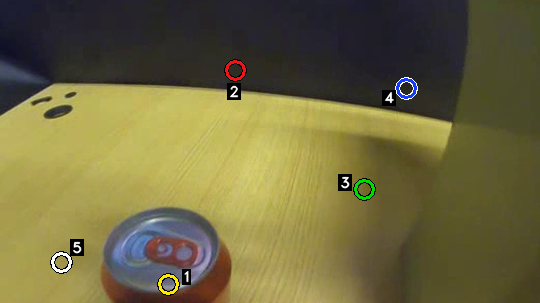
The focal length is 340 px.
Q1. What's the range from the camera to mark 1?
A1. Close to 4.6 inches.

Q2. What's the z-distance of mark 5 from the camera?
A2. 9.2 inches.

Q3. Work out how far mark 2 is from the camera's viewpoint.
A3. Approximately 20.6 inches.

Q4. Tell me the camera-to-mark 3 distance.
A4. Estimated at 14.1 inches.

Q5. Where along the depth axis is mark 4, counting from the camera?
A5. Its depth is about 19.4 inches.

